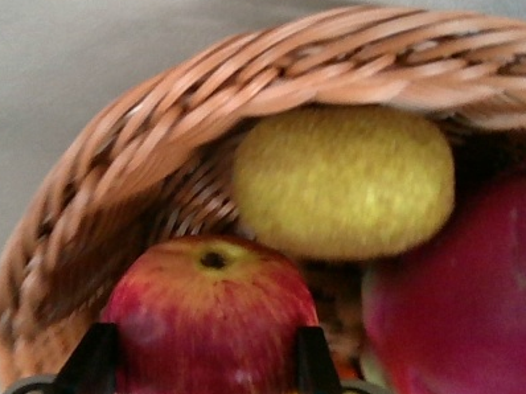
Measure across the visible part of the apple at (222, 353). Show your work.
Actual size ~ 5.0 cm
Endpoints: (120, 364), (293, 346)
Size in the image = sqrt((293 - 120)**2 + (364 - 346)**2) = 174 px
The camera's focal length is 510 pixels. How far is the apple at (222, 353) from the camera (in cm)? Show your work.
Distance from the camera = focal length * actual size / size in the image = 510 * 5.0 / 174 = 14.7 cm
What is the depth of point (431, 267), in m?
0.15
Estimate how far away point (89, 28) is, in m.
0.18
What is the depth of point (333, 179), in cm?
13.7
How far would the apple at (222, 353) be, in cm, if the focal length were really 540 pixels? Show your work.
Distance from the camera = focal length * actual size / size in the image = 540 * 5.0 / 174 = 15.5 cm
